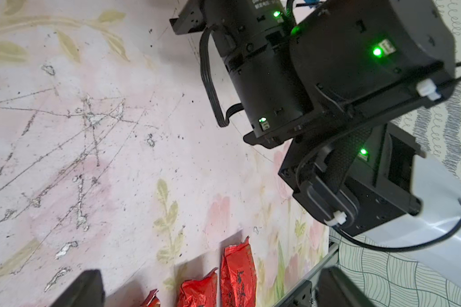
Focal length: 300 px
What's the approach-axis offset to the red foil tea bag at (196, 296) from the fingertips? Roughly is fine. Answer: Approximately 14cm.
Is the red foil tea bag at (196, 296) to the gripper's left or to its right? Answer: That's left.
